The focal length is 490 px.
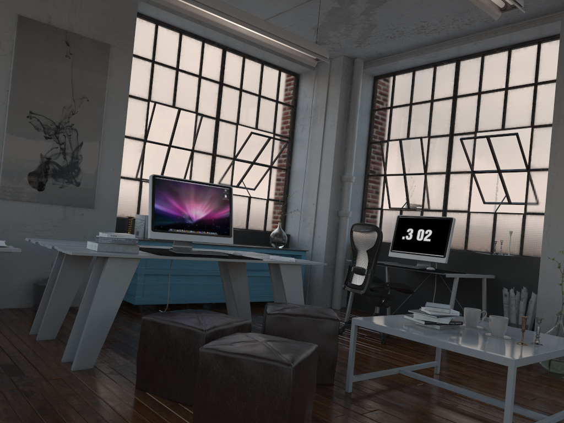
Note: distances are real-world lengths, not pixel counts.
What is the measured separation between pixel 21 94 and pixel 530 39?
5.03m

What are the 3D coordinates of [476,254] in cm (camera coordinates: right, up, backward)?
(209, -32, -524)

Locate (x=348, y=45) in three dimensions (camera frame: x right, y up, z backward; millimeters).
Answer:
(817, 2187, -5961)

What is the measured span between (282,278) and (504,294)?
93.9 inches

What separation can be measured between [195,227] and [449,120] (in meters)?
3.59

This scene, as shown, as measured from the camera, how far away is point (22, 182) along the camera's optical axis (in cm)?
442

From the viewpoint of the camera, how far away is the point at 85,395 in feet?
8.12

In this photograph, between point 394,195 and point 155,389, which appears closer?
point 155,389

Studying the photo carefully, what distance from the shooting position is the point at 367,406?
8.87 ft

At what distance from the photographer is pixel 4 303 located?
4391mm

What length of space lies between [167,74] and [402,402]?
444 cm

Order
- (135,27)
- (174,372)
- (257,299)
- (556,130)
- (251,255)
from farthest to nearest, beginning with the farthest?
(257,299)
(135,27)
(556,130)
(251,255)
(174,372)

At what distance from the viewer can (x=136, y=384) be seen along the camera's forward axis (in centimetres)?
265

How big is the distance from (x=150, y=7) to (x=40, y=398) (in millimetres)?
4241

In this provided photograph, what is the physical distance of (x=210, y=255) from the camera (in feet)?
11.8

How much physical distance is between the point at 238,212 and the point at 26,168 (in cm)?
265

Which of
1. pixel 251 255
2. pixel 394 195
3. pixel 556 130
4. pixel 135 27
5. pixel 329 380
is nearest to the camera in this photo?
pixel 329 380

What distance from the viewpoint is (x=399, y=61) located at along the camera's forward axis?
6.06 m

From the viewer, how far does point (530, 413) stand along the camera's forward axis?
8.53 ft

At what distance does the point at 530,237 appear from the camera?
4991 mm

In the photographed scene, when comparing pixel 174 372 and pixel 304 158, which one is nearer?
pixel 174 372

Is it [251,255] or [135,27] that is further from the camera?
[135,27]

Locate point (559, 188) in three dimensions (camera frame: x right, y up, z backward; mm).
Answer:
(2570, 342, -4516)
